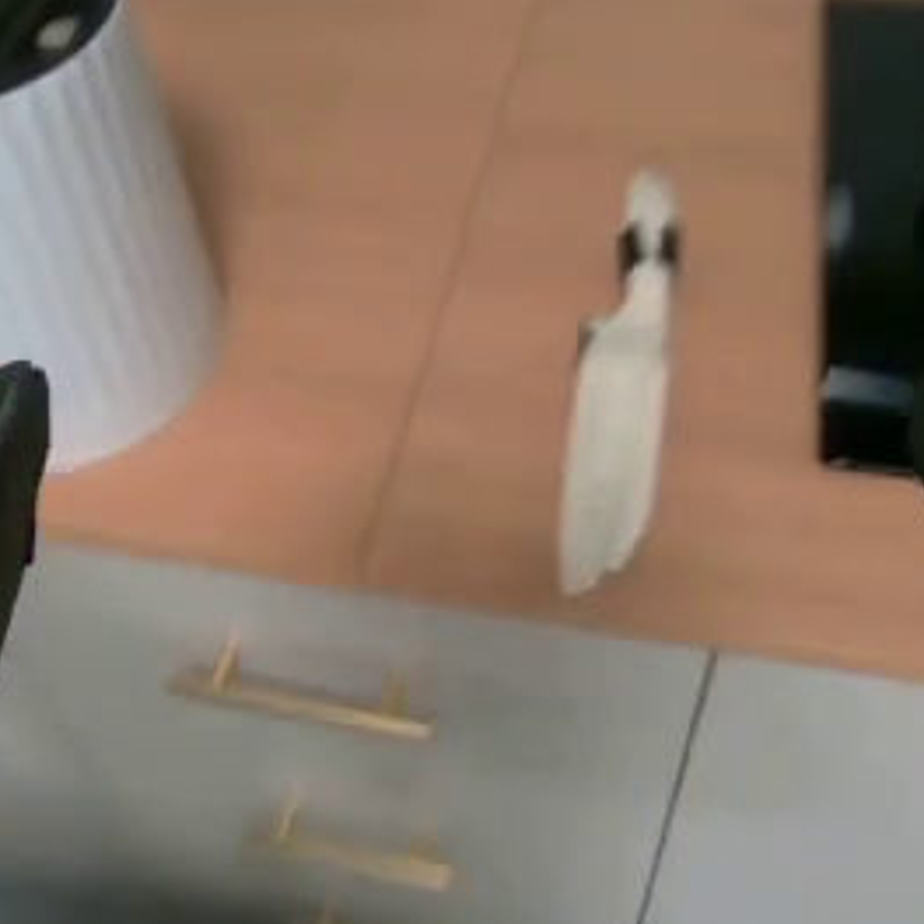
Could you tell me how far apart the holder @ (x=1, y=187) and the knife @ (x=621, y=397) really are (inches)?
11.7 in
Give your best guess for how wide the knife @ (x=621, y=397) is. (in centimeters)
4.4 cm
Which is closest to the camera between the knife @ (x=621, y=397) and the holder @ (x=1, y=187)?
the holder
